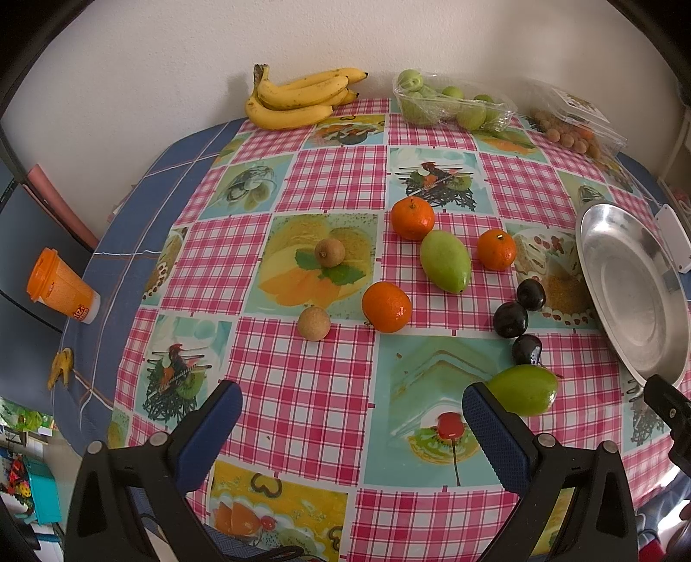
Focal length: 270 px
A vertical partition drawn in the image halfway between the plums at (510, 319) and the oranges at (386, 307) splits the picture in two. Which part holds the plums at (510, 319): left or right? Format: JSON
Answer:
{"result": "right"}
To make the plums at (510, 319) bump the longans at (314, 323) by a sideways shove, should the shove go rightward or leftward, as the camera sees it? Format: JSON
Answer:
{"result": "leftward"}
